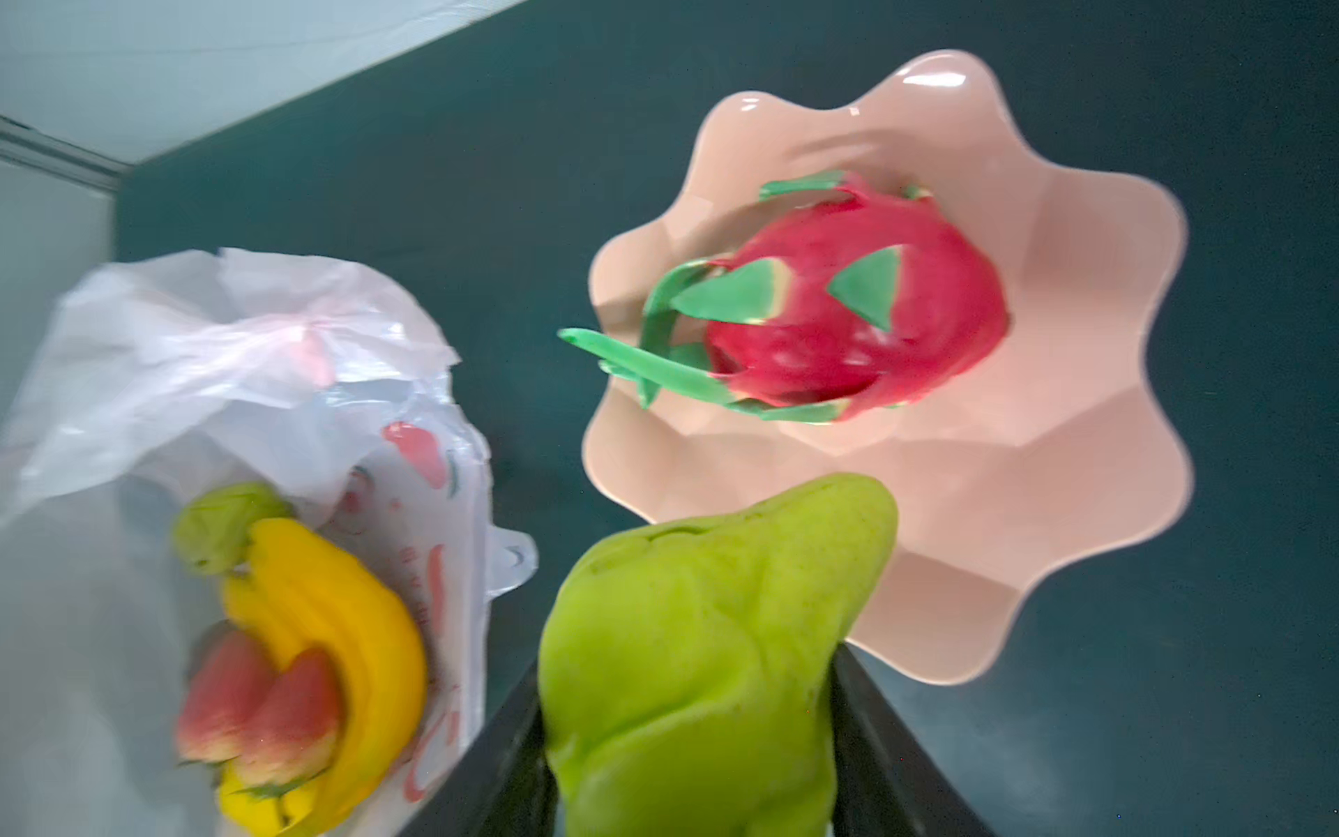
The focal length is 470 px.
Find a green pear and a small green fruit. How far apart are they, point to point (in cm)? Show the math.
Green pear: pixel (695, 652), depth ~ 7.8 cm
Small green fruit: pixel (217, 526), depth ~ 35.1 cm
Gap in the image plane ~ 34.7 cm
Depth gap = 35.1 - 7.8 = 27.3 cm
Total distance = sqrt(gap in the image plane**2 + depth gap**2) = sqrt(34.7**2 + 27.3**2) = 44.2 cm
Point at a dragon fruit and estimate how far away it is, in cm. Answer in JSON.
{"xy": [854, 326], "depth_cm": 17.6}
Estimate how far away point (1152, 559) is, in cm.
21.5
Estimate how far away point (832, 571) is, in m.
0.09
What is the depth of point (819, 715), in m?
0.08
